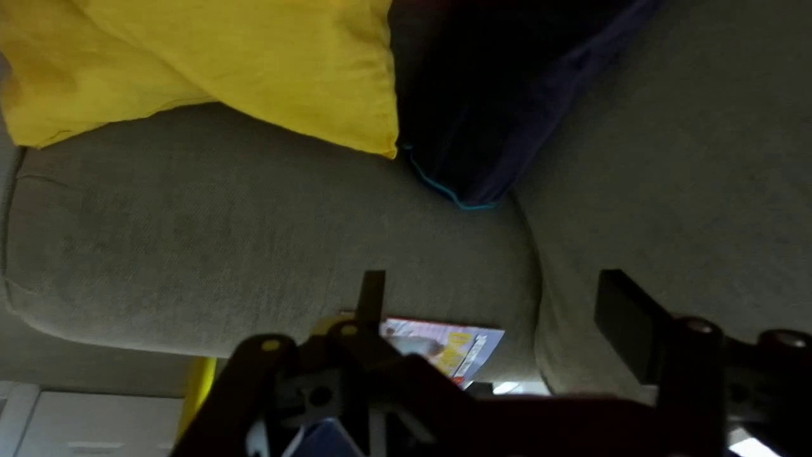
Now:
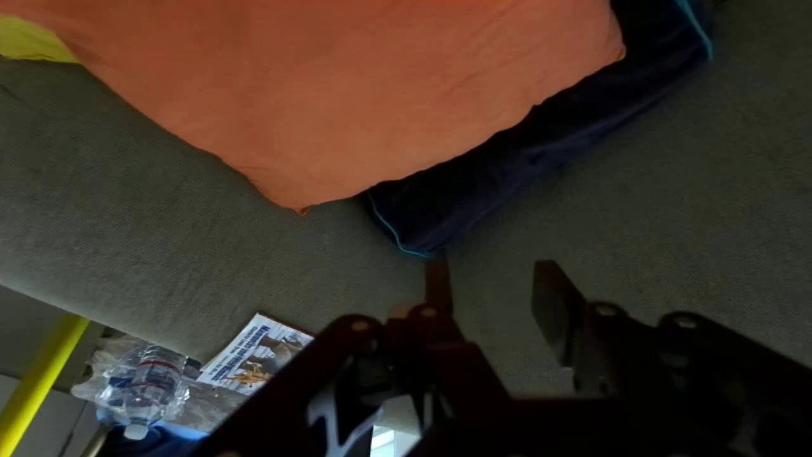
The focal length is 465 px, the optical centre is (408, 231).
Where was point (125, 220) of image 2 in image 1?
[192, 264]
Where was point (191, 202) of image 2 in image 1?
[244, 227]
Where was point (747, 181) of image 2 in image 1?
out of view
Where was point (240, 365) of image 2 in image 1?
hidden
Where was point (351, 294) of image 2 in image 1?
[427, 268]
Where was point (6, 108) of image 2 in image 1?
[56, 197]
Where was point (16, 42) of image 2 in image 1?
[41, 133]
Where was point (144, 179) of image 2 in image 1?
[194, 220]
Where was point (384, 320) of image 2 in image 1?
[469, 283]
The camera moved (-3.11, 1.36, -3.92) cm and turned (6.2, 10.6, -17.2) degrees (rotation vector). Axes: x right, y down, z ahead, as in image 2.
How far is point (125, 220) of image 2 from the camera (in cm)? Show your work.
Match in image 1: (192, 264)
Lens distortion: small
Corrected for the turn = (192, 264) rotated by (-6.2, -10.6, 17.2) degrees = (67, 234)
Disparity in x = 67 - 125 = -58 px
Pixels from centre = 67 - 408 = -341 px
Depth = (focal length × move right - pixels from centre × move ahead) / disparity = (465 × (-3.11) - (-341) × (-3.92)) / (-58) = (-1446.15 - 1336.72) / (-58) = -2782.87 / (-58) = 48.0 cm
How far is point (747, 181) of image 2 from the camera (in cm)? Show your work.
Match in image 1: out of view, so can't triangulate
Depth ≈ 46.5 cm
